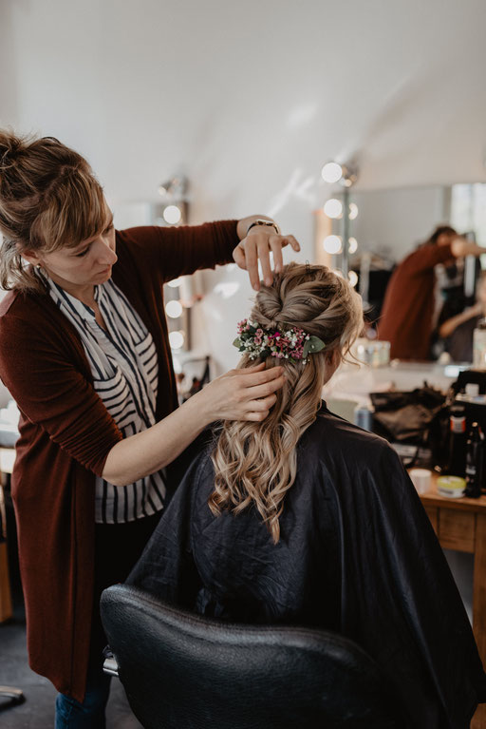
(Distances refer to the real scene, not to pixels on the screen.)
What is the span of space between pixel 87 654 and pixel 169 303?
168 centimetres

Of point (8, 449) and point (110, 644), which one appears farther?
point (8, 449)

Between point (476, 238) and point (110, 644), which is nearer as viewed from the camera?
point (110, 644)

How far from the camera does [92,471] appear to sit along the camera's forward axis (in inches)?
40.8

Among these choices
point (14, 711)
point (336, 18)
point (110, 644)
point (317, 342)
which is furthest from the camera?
point (336, 18)

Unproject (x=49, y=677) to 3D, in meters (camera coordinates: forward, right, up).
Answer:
(1.08, -0.36, -0.59)

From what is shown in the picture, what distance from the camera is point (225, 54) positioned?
7.41 feet

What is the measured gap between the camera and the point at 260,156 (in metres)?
2.31

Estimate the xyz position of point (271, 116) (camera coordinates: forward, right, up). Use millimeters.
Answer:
(2250, 113, 968)

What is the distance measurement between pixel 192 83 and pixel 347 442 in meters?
1.92

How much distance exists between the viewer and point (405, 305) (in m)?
2.15

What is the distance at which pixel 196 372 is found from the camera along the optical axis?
8.45 feet

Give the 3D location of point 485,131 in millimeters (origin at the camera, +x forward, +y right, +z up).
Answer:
(1947, 820, 787)

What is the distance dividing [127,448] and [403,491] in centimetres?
46

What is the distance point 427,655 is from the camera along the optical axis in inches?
36.0

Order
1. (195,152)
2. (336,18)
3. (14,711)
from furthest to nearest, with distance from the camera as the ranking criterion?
(195,152)
(336,18)
(14,711)

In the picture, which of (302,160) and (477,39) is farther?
(302,160)

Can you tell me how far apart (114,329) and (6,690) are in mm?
1328

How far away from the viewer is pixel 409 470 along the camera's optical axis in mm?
1612

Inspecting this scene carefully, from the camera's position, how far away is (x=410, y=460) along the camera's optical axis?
1654 mm

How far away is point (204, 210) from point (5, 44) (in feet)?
3.37

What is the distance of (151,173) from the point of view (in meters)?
2.48

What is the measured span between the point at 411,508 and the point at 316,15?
1859mm
